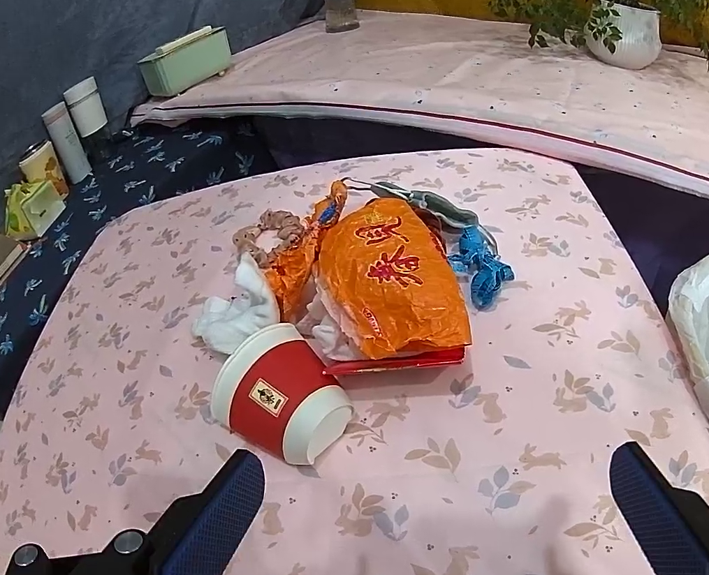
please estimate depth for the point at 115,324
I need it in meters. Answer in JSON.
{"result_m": 0.419}
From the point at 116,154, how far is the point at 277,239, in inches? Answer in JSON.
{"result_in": 28.3}
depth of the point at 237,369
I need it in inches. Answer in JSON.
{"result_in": 11.2}
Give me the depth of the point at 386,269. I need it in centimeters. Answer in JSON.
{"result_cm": 28.3}
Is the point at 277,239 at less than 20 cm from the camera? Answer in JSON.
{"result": false}
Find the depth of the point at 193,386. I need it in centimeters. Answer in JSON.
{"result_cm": 33.2}
